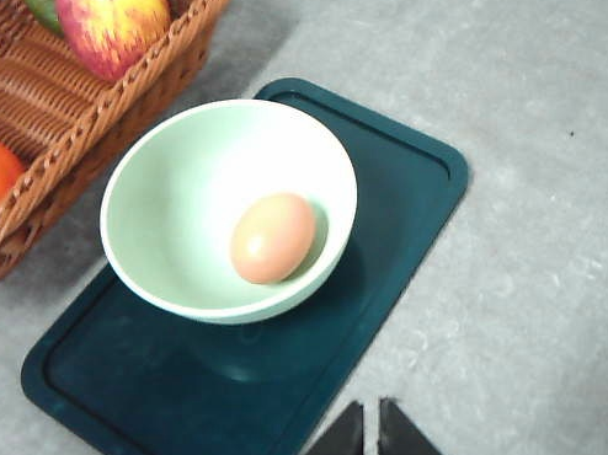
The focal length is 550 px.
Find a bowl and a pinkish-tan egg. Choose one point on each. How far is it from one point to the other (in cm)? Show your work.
Bowl: at (180, 191), depth: about 33.4 cm
Pinkish-tan egg: at (276, 230), depth: about 30.3 cm
Gap in the image plane: about 6.8 cm
Depth gap = 33.4 - 30.3 = 3.1 cm
Total distance = sqrt(gap in the image plane^2 + depth gap^2) = sqrt(6.8^2 + 3.1^2) = 7.5 cm
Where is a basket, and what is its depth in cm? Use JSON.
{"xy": [57, 113], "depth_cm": 39.0}
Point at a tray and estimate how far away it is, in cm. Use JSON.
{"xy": [204, 408], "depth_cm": 30.7}
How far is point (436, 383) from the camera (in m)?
0.31
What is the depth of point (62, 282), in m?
0.35
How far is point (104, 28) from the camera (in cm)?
34.7
